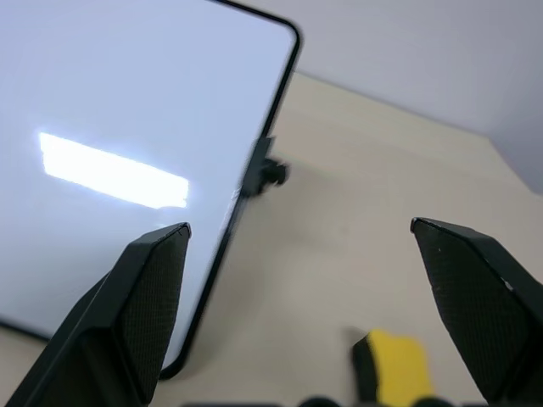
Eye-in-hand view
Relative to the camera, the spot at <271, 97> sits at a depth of 0.224 meters.
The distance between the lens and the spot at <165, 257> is 0.083 meters.
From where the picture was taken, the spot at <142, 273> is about 0.069 meters away.
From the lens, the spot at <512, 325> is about 0.064 meters away.
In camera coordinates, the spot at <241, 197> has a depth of 0.203 meters.
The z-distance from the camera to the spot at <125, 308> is 0.062 meters.
